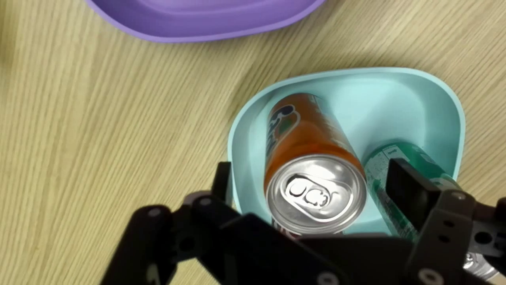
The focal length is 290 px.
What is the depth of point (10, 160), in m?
0.280
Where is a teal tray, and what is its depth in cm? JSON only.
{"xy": [392, 103], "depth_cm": 23.8}
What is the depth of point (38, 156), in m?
0.278
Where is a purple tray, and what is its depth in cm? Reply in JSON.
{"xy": [166, 21], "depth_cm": 20.8}
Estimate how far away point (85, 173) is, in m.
0.285
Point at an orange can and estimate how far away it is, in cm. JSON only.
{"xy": [315, 190], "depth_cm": 15.4}
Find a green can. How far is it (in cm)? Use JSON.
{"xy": [401, 149], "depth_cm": 23.5}
